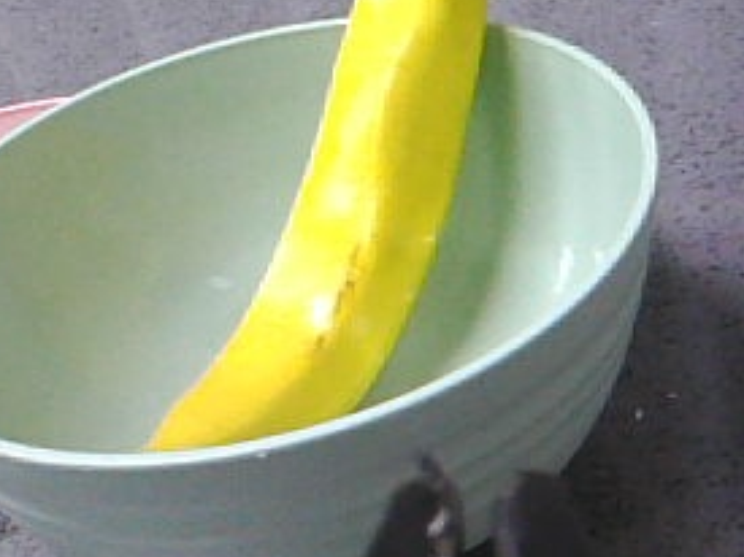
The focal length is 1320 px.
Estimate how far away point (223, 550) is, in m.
0.271
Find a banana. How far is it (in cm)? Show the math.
Location: (315, 336)
Edges: (305, 175), (438, 236)
Apparent size = √((438 − 305)² + (236 − 175)²) = 146 px
True size ≈ 4.2 cm
Distance = focal length × true size / apparent size = 1320 × 4.2 / 146 = 38.0 cm
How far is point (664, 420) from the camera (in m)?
0.380
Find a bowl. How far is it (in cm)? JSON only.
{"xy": [79, 274], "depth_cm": 39.6}
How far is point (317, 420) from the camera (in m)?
0.353
